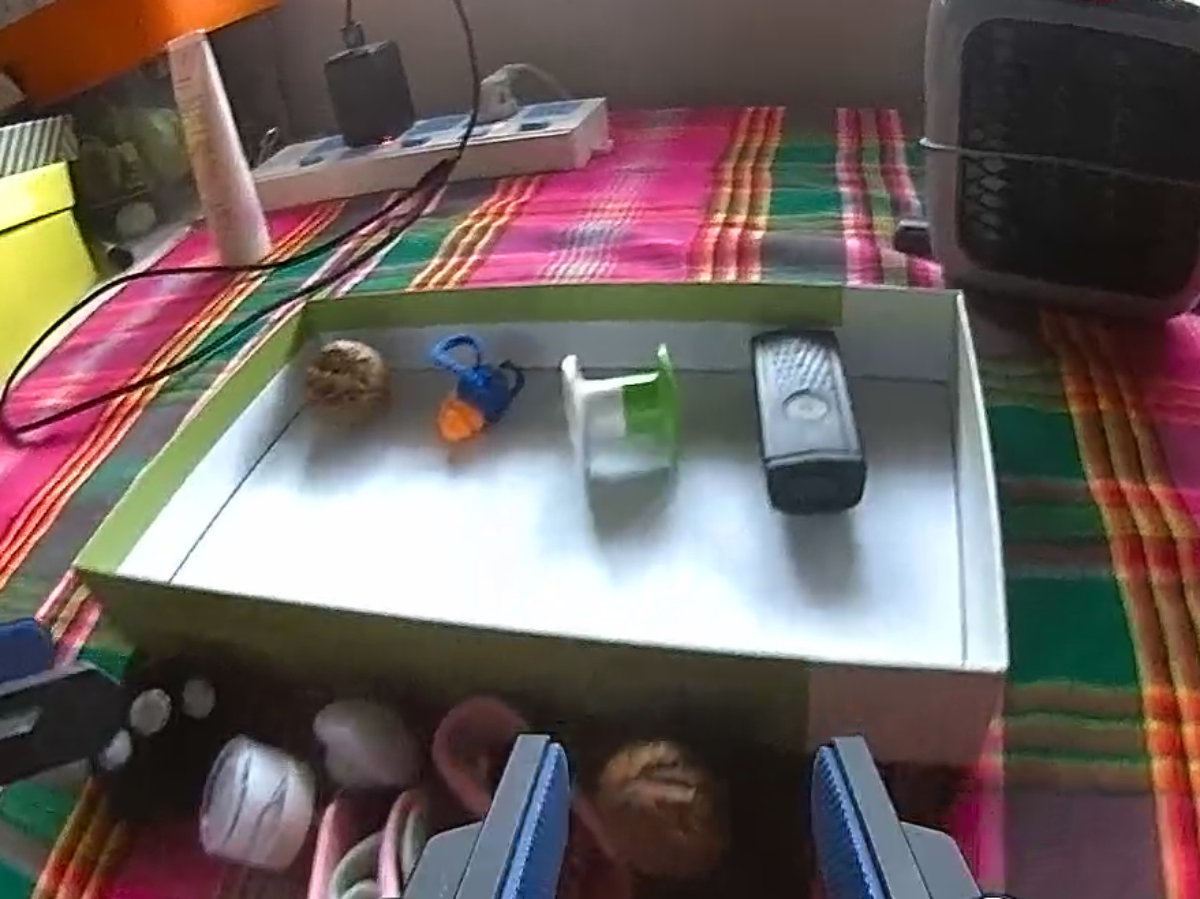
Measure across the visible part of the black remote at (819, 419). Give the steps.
Actual span: about 2.6 cm
Edge pixels: (759, 429), (853, 414)
Apparent span = sqrt((853 - 759)^2 + (429 - 414)^2) = 95 px
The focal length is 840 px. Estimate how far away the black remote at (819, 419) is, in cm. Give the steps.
Depth = focal length * actual span / apparent span = 840 * 2.6 / 95 = 23.0 cm
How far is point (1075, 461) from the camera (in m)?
0.24
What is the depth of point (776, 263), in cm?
33.9
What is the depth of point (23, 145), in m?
0.39
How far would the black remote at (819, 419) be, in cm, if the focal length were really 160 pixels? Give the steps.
Depth = focal length * actual span / apparent span = 160 * 2.6 / 95 = 4.4 cm
